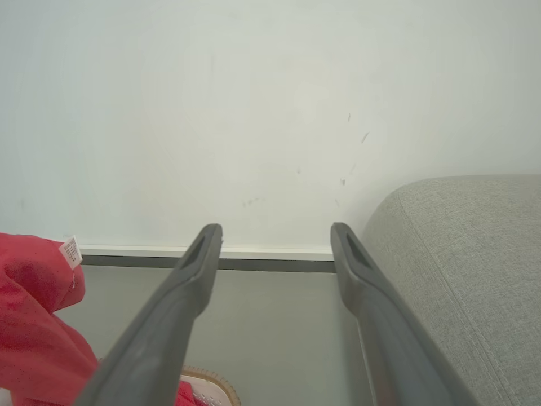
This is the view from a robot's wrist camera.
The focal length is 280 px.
The actual distance between the surface at (350, 85) and the surface at (145, 172) is close to 427 millimetres.
Looking through the camera, the surface at (367, 154) is about 500 millimetres away.
Seen from the camera, the surface at (350, 85) lies at a depth of 450 millimetres.
From the camera's viewpoint, the closer of the surface at (351, 378) and the surface at (145, 172) is the surface at (351, 378).
In this image, the depth of the surface at (15, 162) is roughly 607 millimetres.
